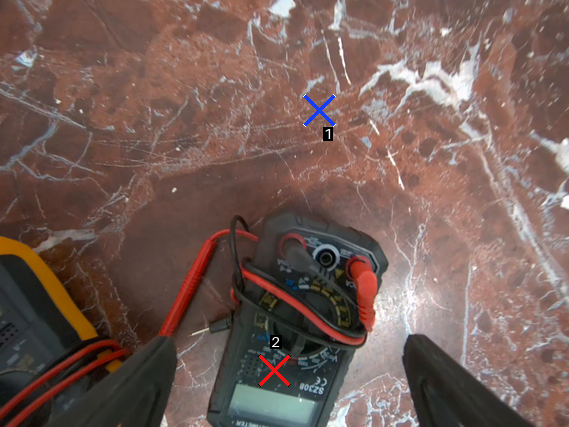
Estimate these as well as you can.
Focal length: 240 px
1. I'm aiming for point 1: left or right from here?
Right.
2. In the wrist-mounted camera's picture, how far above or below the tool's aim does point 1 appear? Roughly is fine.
7 centimeters up.
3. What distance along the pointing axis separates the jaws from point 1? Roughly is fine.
About 12 centimeters.
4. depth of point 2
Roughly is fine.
About 12 centimeters.
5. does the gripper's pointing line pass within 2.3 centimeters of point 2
No.
